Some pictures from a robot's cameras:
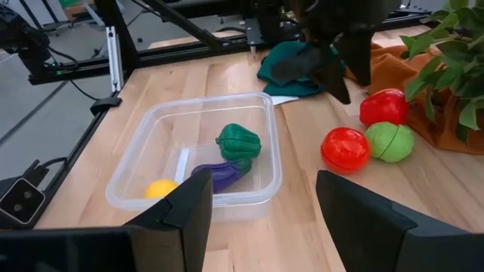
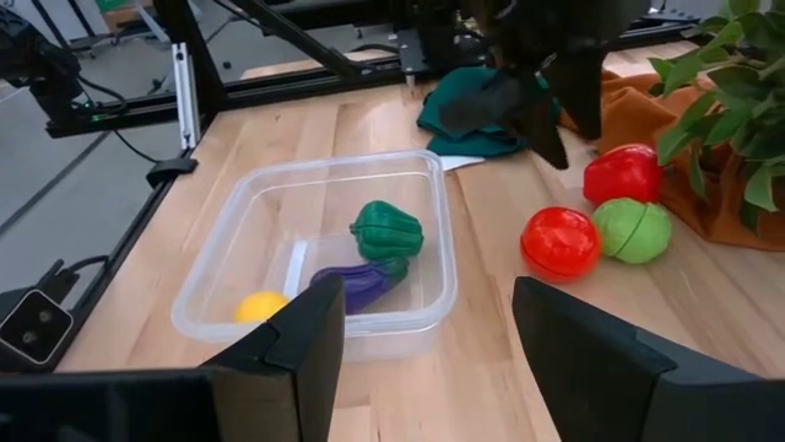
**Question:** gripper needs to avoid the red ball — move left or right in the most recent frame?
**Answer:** left

